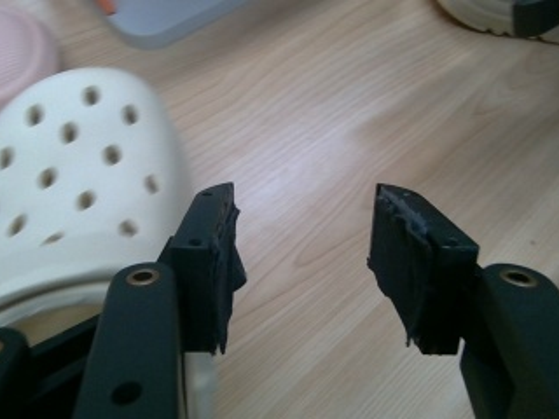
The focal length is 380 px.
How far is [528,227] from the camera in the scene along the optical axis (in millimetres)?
256

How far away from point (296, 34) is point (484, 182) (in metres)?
0.174

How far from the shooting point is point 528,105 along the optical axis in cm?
30.3

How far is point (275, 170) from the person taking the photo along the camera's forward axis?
0.238 meters

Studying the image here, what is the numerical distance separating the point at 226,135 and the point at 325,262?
102 mm

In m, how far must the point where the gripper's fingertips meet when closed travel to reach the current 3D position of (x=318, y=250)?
0.114

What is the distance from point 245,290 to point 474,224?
155mm

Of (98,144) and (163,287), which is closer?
(163,287)

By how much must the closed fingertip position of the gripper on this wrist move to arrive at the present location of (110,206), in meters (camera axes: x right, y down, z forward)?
(-0.070, -0.003, 0.029)

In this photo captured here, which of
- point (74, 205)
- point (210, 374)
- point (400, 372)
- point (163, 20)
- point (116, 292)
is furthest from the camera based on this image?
point (163, 20)

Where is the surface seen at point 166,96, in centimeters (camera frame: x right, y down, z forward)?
(-7.4, -7.4, 24.5)

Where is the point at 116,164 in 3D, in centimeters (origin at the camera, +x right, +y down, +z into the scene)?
(-6.6, -1.8, 15.1)

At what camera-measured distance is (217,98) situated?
9.91 inches

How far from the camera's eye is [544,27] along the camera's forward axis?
0.189 m

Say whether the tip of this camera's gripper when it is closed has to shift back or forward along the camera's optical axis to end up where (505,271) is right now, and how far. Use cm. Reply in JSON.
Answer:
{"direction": "back", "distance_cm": 3.9}

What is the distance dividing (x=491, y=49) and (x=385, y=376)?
11.03 inches

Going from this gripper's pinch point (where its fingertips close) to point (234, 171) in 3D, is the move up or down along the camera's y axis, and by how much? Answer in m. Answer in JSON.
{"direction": "up", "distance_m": 0.025}

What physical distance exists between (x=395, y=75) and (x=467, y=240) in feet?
0.804

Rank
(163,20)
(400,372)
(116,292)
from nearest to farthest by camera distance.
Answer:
(116,292) → (400,372) → (163,20)

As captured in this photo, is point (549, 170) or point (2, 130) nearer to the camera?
point (2, 130)

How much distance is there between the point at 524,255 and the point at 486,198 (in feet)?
0.142

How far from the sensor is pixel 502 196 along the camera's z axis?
0.263 metres

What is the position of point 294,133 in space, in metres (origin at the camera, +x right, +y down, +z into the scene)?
(0.010, -0.050, 0.252)

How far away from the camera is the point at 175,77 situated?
252 mm

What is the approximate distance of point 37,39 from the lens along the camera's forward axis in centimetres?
21.3

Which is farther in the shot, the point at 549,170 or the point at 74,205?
the point at 549,170

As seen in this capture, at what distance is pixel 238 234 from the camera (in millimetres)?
217
